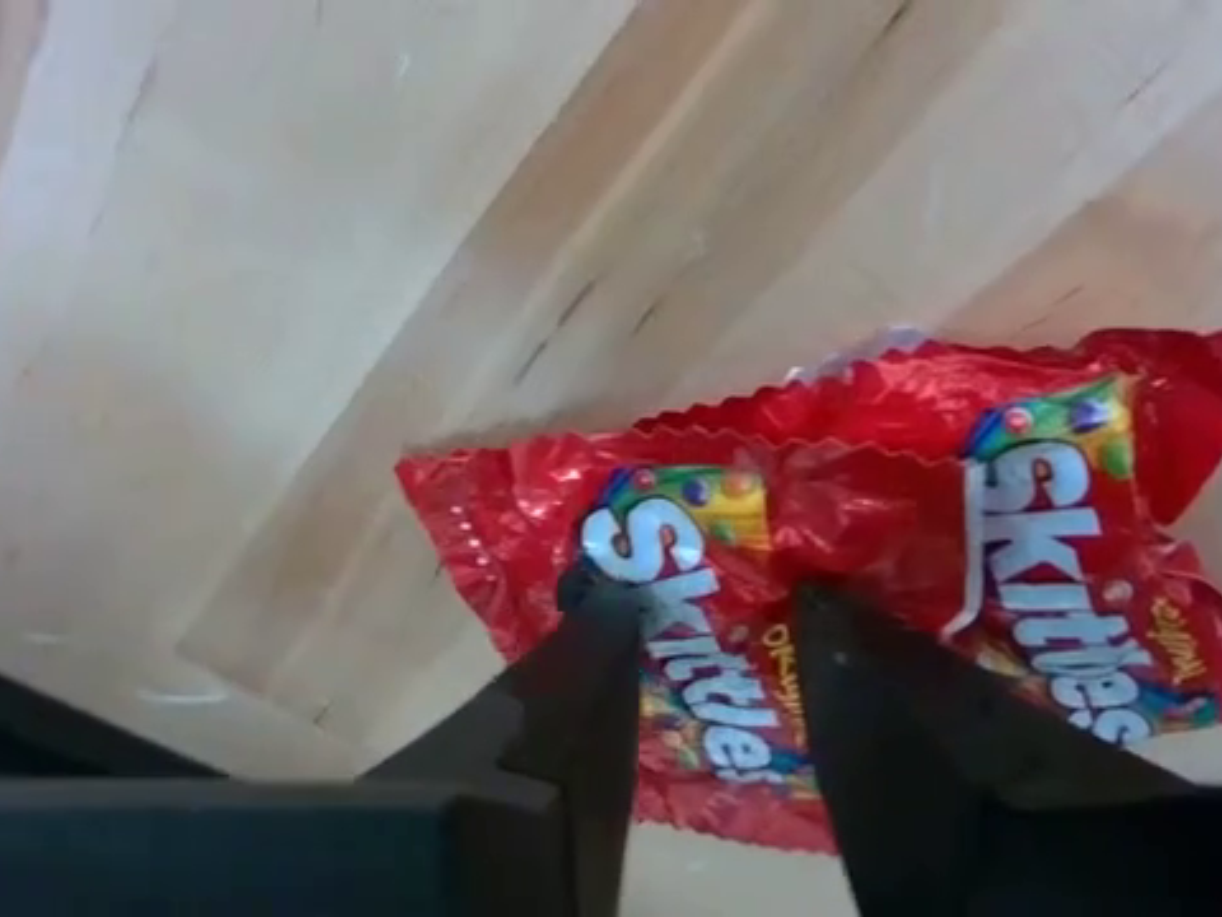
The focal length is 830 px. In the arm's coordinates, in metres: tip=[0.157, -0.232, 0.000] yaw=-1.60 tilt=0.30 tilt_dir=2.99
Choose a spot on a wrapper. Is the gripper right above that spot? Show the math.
Wrapper: at (714, 668)
Going straight down, the gripper lands at: (722, 609)
Error right in the picture ≈ -0.002 m
Error up in the picture ≈ -0.002 m
Picture right, in the arm's axes = (cos(yaw), sin(yaw)) = (cos(-1.60), sin(-1.60)) = (-0.029, -1.000)
Picture up, in the arm's axes = (-sin(yaw), cos(yaw)) = (1.000, -0.029)
Move = error right × picture right + error up × picture up = -0.002 × (-0.029, -1.000) + (-0.002) × (1.000, -0.029) = (-0.002, 0.002) m
Goal = tip + move = (0.157, -0.232) + (-0.002, 0.002) = (0.155, -0.230) m
Length of the move = √((-0.002)² + 0.002²) = 0.003 m
Lined up (within 0.02 m)? 0.003 < 0.02, so yes
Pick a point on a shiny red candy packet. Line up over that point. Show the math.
Shiny red candy packet: at (1047, 561)
Going straight down, the gripper lands at: (722, 609)
Error right in the picture ≈ 0.035 m
Error up in the picture ≈ 0.017 m
Picture right, in the arm's axes = (cos(yaw), sin(yaw)) = (cos(-1.60), sin(-1.60)) = (-0.029, -1.000)
Picture up, in the arm's axes = (-sin(yaw), cos(yaw)) = (1.000, -0.029)
Move = error right × picture right + error up × picture up = 0.035 × (-0.029, -1.000) + 0.017 × (1.000, -0.029) = (0.016, -0.035) m
Goal = tip + move = (0.157, -0.232) + (0.016, -0.035) = (0.173, -0.267) m
Length of the move = √(0.016² + (-0.035)²) = 0.038 m
Lined up to begin with (within 0.02 m)? 0.038 ≥ 0.02, so no
